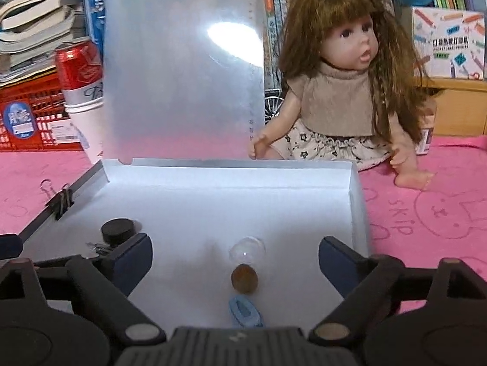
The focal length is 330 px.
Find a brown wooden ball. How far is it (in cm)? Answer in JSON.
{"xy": [245, 281], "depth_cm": 22.6}
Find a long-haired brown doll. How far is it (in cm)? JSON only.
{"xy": [347, 60], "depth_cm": 32.2}
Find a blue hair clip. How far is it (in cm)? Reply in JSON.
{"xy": [243, 310], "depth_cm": 20.8}
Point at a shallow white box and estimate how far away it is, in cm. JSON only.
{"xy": [194, 210], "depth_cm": 32.7}
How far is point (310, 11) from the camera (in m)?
0.30
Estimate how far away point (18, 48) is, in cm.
45.4
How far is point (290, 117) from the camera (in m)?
0.39
